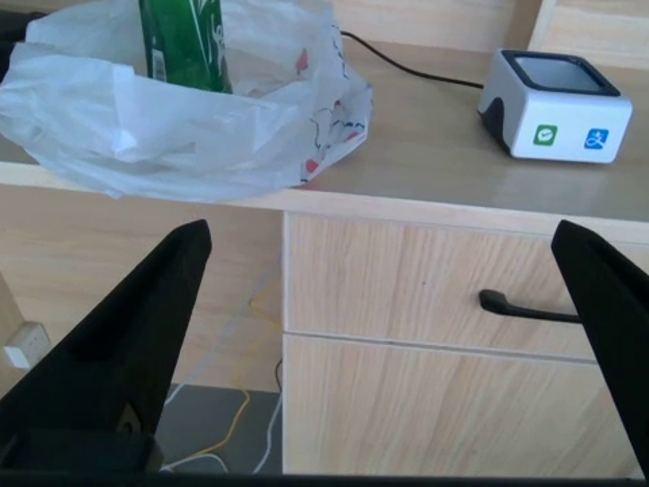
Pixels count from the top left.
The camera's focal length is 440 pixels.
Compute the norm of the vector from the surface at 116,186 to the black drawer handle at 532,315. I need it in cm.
Close to 32.7 centimeters.
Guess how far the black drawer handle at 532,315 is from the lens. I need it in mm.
Close to 357 millimeters.
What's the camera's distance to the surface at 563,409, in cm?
About 45.0 centimeters.
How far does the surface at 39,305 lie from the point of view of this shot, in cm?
Somewhere near 110.5 centimeters.
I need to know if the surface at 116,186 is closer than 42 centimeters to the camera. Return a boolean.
true
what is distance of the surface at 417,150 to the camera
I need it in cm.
The camera is 36.0 centimeters from the surface at 417,150.
